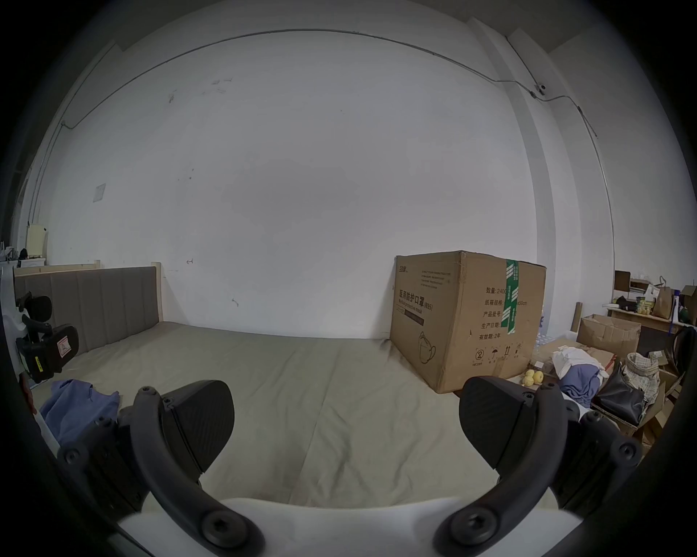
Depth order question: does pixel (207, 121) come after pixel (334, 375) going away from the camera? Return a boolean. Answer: true
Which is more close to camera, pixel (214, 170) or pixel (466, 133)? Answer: The nearer one is pixel (214, 170).
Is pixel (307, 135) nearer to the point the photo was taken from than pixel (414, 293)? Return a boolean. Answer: false
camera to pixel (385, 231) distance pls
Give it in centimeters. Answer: It's roughly 116.0 centimeters from the lens.
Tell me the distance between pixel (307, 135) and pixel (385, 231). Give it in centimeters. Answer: It's about 76.9 centimeters.
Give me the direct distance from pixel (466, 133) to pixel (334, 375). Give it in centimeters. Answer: Roughly 182.9 centimeters in a straight line.
